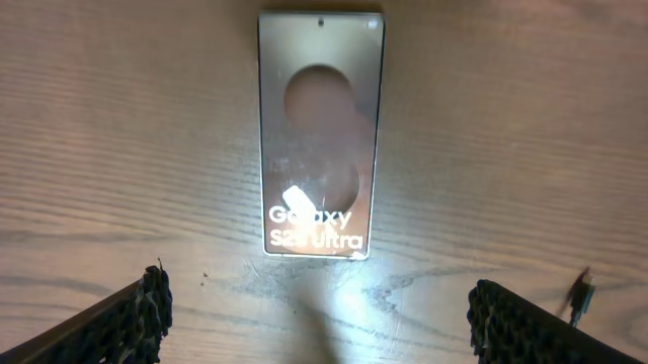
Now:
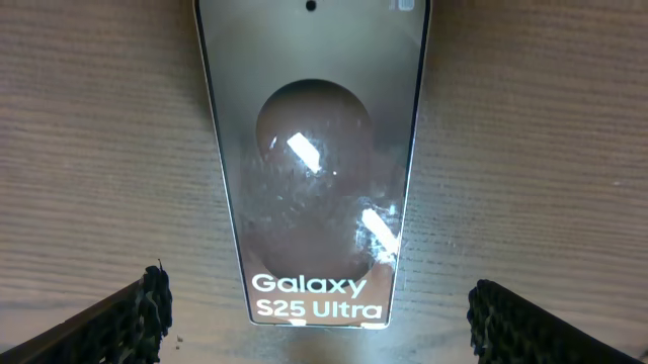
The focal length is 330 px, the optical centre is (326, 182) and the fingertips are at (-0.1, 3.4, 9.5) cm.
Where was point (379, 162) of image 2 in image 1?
[358, 121]
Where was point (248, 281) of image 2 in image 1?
[266, 212]
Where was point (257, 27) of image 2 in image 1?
[290, 35]
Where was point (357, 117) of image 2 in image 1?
[345, 90]
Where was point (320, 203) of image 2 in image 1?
[321, 149]
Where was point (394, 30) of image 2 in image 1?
[366, 38]
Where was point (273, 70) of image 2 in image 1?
[297, 58]
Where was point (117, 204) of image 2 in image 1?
[182, 151]
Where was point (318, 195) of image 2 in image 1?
[320, 143]
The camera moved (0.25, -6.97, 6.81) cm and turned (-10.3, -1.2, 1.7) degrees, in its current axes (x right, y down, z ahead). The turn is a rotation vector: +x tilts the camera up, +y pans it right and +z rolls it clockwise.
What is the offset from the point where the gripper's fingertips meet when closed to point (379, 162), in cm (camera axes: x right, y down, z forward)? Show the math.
In image 1: (358, 121)
Lens distortion: small
Without the rotation = (358, 121) rotated by (10.3, 1.2, -1.7) degrees = (364, 56)
Shift in y = 56 - 162 = -106 px
Pixels from centre = 56 - 182 = -126 px
Depth = (focal length × move down - pixels from centre × move ahead) / shift = (330 × (-6.97) - (-126) × 6.81) / (-106) = (-2300.1 - (-858.06)) / (-106) = -1442.04 / (-106) = 13.6 cm
Right of the camera = (x - centre x) × depth / focal length = (379 - 326) × 13.6 / 330 = 2.2 cm
Down from the camera = (y - centre y) × depth / focal length = (162 - 182) × 13.6 / 330 = -0.8 cm
From the fingertips = (right, down, depth) - fingertips = (2.2, -0.8, 13.6) - (-0.1, 3.4, 9.5) = (2.3, -4.2, 4.1) cm
If I closed now, would that point be between the fingertips? no
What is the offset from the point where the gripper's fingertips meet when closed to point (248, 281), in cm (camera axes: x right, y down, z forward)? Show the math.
In image 1: (266, 212)
Lens distortion: small
Without the rotation = (266, 212) rotated by (10.3, 1.2, -1.7) degrees = (273, 154)
Shift in y = 154 - 281 = -127 px
Pixels from centre = 154 - 182 = -28 px
Depth = (focal length × move down - pixels from centre × move ahead) / shift = (330 × (-6.97) - (-28) × 6.81) / (-127) = (-2300.1 - (-190.68)) / (-127) = -2109.42 / (-127) = 16.6 cm
Right of the camera = (x - centre x) × depth / focal length = (248 - 326) × 16.6 / 330 = -3.9 cm
Down from the camera = (y - centre y) × depth / focal length = (281 - 182) × 16.6 / 330 = 5.0 cm
From the fingertips = (right, down, depth) - fingertips = (-3.9, 5.0, 16.6) - (-0.1, 3.4, 9.5) = (-3.8, 1.6, 7.1) cm
If I closed now, would that point be between the fingertips? no
